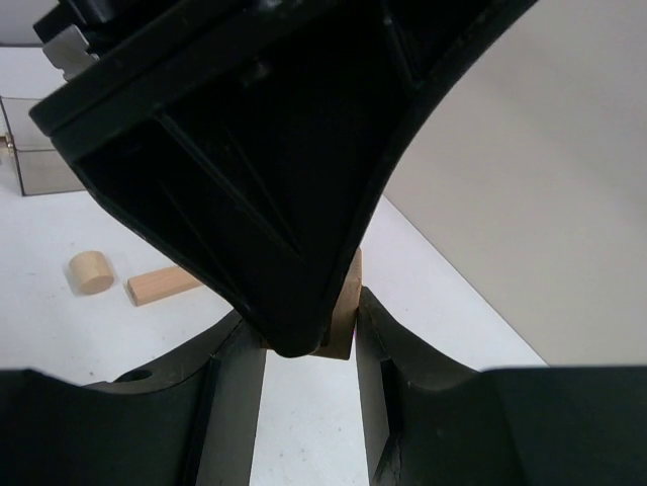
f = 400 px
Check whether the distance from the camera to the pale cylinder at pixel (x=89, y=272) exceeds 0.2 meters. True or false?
True
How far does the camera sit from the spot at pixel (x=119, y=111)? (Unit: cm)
7.1 centimeters or so.
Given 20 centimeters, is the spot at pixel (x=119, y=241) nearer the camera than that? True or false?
False
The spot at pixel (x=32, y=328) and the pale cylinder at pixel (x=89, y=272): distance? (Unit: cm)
I'd say 6.0 centimeters.
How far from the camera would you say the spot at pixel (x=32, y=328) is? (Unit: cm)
32.6 centimeters.
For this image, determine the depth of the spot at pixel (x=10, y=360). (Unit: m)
Depth: 0.306 meters.
